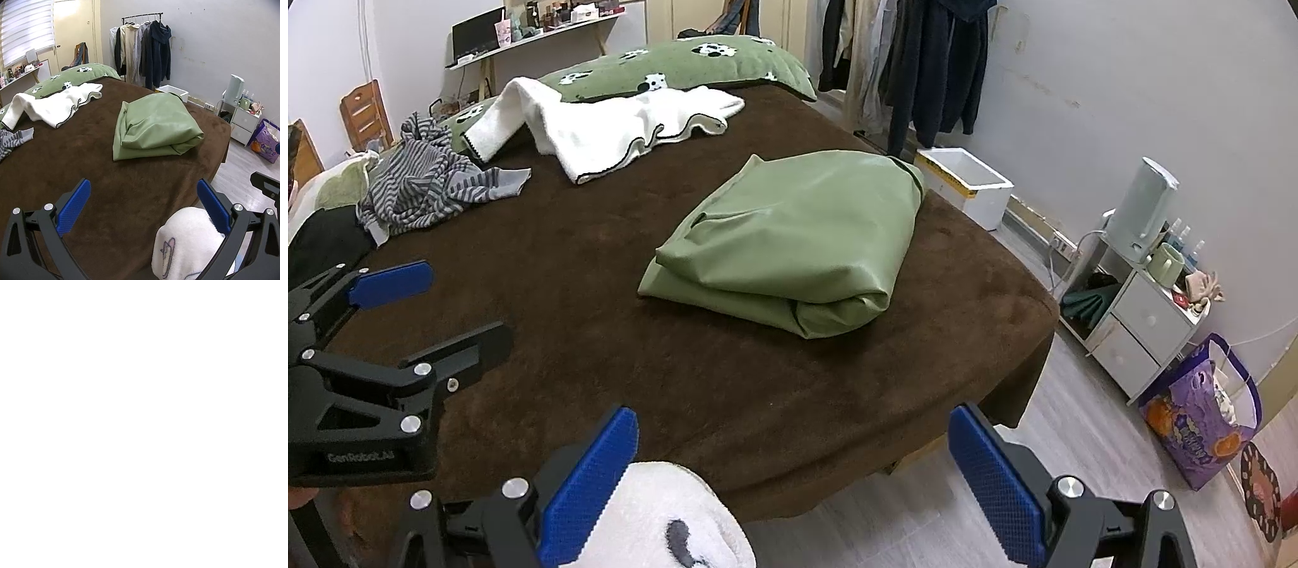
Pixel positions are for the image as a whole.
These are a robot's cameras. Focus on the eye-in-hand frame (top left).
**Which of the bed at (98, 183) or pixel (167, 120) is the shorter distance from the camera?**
the bed at (98, 183)

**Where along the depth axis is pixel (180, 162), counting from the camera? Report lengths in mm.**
383 millimeters

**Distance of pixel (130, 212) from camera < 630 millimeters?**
yes

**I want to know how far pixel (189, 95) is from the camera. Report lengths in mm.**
1528 millimeters

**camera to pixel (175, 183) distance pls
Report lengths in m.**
0.332 meters

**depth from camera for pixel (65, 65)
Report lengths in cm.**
184.3 centimeters

